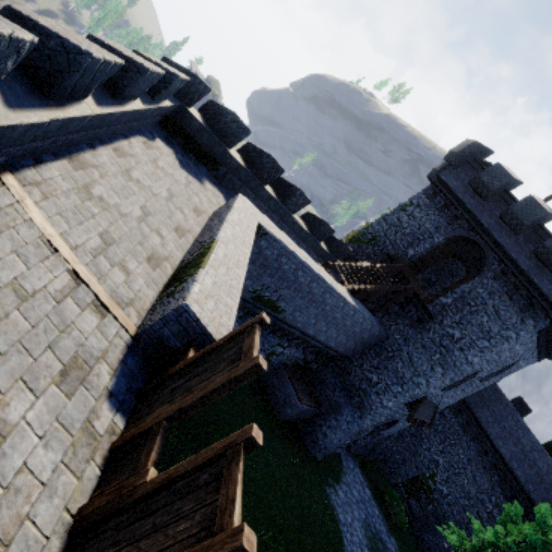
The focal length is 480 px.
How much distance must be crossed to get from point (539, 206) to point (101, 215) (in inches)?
983

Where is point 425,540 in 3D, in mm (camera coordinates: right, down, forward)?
(9951, 18107, 36913)

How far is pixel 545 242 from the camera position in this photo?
26032 mm

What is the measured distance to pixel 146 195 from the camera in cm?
1036

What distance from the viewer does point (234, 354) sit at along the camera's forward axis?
544 centimetres

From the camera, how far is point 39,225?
6.13 m

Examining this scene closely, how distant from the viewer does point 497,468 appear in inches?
1472

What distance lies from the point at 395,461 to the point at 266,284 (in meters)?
27.9

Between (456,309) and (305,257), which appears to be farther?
(456,309)

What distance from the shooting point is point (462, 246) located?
2949 centimetres

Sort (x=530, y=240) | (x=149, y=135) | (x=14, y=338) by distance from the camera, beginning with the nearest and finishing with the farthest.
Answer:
(x=14, y=338) < (x=149, y=135) < (x=530, y=240)

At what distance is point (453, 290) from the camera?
91.7ft

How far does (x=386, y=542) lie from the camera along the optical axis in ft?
98.0

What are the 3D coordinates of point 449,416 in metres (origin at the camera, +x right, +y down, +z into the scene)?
(12.68, 10.32, 39.57)

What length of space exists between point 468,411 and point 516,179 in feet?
61.6

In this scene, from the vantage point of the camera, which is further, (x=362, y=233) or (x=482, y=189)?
(x=362, y=233)

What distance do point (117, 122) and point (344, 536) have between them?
74.7 ft

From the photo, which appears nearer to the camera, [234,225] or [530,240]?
[234,225]

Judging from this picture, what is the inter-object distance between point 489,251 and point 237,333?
25.1 metres

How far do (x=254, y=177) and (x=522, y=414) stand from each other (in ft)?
108

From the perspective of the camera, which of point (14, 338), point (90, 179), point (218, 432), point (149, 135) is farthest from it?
point (218, 432)

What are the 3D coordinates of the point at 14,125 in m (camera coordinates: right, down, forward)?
(-2.96, -1.71, 4.95)

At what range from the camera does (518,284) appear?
26.6m
